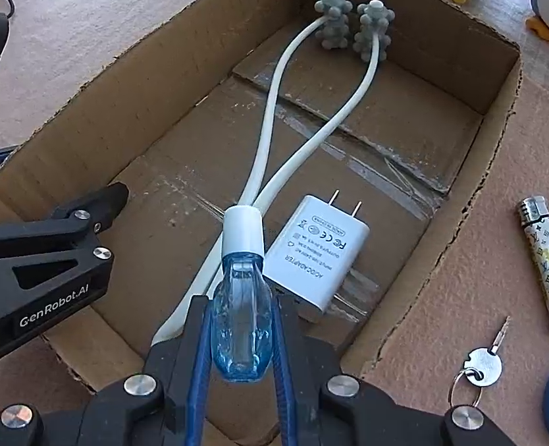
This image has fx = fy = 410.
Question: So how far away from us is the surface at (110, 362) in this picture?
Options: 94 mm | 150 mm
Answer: 150 mm

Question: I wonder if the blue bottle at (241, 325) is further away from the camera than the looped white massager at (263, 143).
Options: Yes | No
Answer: No

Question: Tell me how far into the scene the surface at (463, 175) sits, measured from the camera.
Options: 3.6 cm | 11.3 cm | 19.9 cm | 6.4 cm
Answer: 19.9 cm

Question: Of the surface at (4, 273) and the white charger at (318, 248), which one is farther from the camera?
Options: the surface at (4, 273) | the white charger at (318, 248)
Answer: the white charger at (318, 248)

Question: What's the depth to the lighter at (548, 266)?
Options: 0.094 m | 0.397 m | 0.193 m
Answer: 0.193 m

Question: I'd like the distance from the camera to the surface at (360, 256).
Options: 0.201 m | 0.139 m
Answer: 0.201 m

